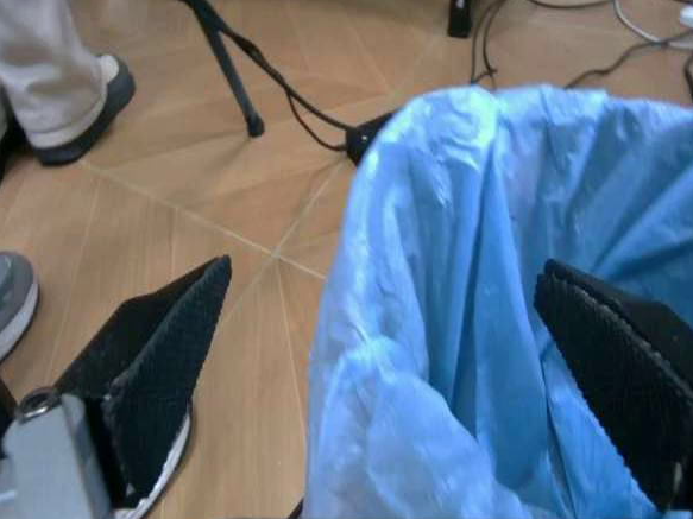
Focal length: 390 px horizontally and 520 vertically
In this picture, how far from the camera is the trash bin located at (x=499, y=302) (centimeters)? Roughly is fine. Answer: 25 centimeters.
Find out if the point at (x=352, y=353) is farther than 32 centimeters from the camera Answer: Nope.
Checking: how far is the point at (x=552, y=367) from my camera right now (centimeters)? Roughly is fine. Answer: 30 centimeters.
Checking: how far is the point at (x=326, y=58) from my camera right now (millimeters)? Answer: 885 millimeters.
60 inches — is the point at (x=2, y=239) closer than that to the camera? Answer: Yep.
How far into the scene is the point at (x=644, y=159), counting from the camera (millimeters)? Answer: 212 millimeters.
